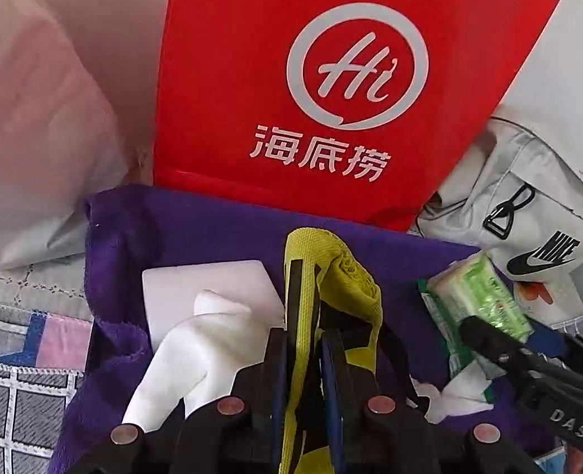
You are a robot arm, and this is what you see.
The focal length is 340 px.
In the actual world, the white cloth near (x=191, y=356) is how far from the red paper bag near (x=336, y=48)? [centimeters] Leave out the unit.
17.3
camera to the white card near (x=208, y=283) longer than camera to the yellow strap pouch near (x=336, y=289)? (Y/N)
Y
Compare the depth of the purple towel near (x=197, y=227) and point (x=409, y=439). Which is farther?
purple towel near (x=197, y=227)
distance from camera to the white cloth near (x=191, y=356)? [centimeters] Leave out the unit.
14.2
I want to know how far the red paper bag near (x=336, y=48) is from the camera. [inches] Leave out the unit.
6.6
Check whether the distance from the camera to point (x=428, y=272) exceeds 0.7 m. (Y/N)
N
